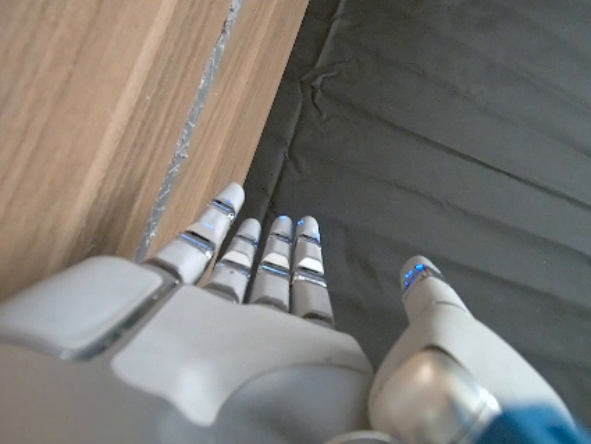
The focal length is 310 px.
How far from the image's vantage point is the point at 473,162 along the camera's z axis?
1.744 ft

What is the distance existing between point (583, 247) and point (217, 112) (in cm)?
64.2

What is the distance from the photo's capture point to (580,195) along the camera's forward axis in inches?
20.90

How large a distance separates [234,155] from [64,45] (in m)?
0.28

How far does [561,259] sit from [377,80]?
0.44m

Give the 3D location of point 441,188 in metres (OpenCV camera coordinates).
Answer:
(0.255, -0.053, 0.524)

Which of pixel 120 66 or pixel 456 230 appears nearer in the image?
pixel 120 66

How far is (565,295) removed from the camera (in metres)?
0.51

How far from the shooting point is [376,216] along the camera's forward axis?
0.51m

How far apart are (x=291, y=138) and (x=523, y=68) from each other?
0.45 metres

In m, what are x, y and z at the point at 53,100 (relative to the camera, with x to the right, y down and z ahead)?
(-0.095, -0.044, 0.132)

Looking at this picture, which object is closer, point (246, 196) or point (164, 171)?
point (164, 171)

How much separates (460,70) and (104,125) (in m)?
0.59

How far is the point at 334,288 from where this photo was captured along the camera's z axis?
500mm

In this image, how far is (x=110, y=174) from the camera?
0.18 meters

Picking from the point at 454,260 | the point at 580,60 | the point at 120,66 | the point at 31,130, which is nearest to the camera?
the point at 31,130

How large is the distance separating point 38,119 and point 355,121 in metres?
0.47

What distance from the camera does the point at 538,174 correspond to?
53.3cm

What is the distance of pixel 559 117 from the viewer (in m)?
0.55

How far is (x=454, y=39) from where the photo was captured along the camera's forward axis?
55.7 centimetres

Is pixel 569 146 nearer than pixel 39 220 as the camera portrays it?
No

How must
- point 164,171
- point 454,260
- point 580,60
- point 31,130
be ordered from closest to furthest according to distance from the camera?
point 31,130, point 164,171, point 454,260, point 580,60

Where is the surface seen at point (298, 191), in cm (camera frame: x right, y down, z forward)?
(0.7, -4.6, 51.6)
